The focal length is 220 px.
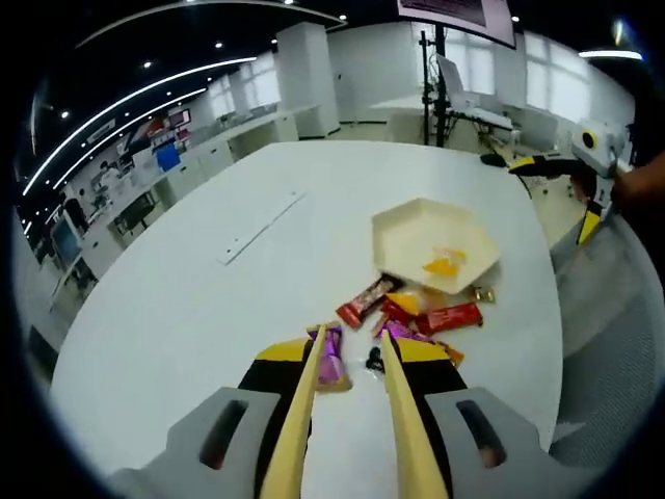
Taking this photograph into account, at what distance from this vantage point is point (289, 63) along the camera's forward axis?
315.2 cm

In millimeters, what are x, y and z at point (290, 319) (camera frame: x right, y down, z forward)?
(-80, 99, 280)

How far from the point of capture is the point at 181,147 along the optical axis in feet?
10.466

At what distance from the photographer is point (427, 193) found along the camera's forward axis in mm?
476

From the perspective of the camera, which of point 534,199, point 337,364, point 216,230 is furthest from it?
point 534,199

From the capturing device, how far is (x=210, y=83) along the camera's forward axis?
4222 millimetres

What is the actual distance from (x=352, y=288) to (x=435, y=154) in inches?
23.81

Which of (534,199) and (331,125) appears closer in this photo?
(534,199)

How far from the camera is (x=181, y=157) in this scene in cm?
193.2

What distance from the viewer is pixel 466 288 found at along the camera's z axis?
0.275 meters

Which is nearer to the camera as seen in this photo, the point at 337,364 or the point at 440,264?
the point at 337,364

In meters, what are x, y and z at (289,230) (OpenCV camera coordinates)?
(-0.122, -0.033, 0.434)

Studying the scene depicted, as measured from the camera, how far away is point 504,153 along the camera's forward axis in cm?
253.8

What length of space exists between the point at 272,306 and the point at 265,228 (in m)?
0.211

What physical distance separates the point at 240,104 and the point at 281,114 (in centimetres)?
329.8

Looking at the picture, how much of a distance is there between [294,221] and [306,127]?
166.76 inches

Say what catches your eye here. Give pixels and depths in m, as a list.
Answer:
- thin strip (261, 224): 0.466 m
- white table (187, 301): 0.316 m
- cream hexagonal tray (413, 227): 0.386 m

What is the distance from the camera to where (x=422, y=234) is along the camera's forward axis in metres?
0.369
